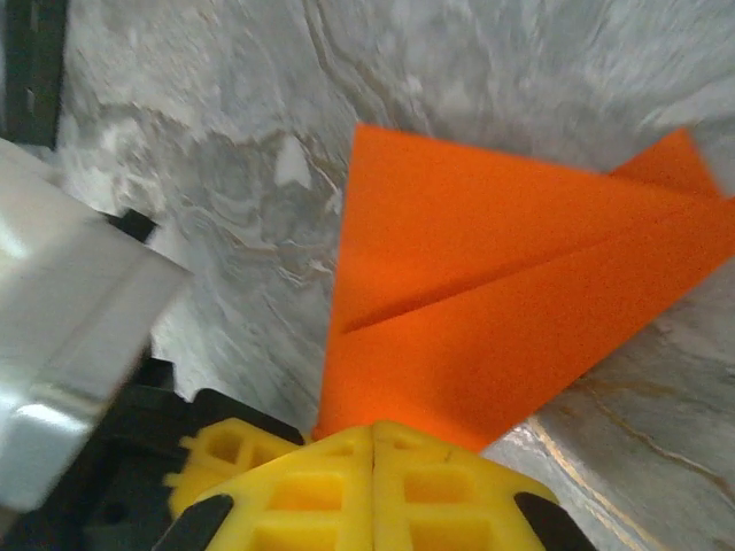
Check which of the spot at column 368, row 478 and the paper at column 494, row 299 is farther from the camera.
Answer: Farther: the paper at column 494, row 299
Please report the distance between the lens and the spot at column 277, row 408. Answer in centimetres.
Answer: Approximately 18.0 cm.
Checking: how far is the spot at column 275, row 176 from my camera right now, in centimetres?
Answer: 16.4 cm.
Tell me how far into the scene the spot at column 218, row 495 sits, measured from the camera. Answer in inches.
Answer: 2.5 in, roughly.
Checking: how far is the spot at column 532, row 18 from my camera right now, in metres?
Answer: About 0.090 m.
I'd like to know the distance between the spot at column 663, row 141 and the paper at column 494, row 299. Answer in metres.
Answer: About 0.043 m apart.
